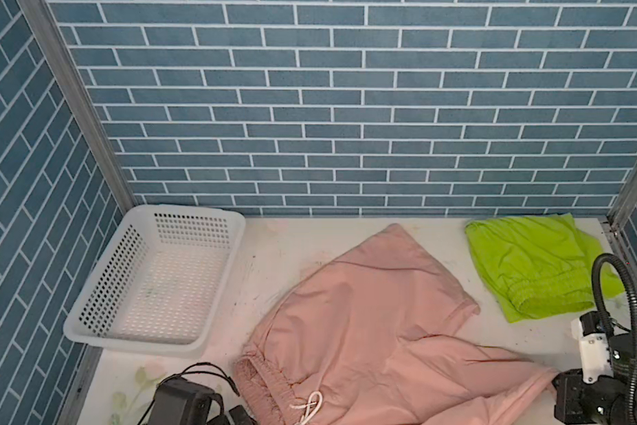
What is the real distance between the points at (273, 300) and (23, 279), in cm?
45.3
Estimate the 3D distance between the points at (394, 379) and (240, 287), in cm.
40.5
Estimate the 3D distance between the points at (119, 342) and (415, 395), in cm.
54.2
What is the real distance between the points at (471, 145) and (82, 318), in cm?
87.0
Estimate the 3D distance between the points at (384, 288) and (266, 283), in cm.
26.2
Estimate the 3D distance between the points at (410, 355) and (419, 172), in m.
0.446
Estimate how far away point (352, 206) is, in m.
1.268
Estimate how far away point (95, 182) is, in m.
1.120
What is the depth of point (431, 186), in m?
1.210
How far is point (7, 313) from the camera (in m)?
0.820
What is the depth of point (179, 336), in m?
1.039
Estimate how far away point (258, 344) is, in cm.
100.1
